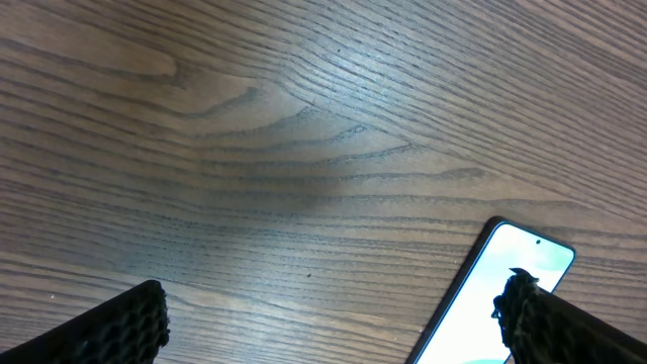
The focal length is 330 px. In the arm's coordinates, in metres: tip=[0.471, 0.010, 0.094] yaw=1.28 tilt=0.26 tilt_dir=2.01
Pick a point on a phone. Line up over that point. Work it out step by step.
Phone: at (461, 340)
Going straight down, the gripper lands at: (290, 192)
Gap right in the image ~ 0.122 m
Gap up in the image ~ -0.119 m
Image right, in the arm's axes = (cos(yaw), sin(yaw)) = (cos(1.28), sin(1.28)) = (0.287, 0.958)
Image up, in the arm's axes = (-sin(yaw), cos(yaw)) = (-0.958, 0.287)
Move = gap right * image right + gap up * image up = 0.122 * (0.287, 0.958) + (-0.119) * (-0.958, 0.287) = (0.149, 0.083) m
New position = tip + move = (0.471, 0.010) + (0.149, 0.083) = (0.620, 0.093) m
Length of the move = sqrt(0.149**2 + 0.083**2) = 0.171 m
Lined up before the move (within 0.02 m)? 0.171 >= 0.02, so no
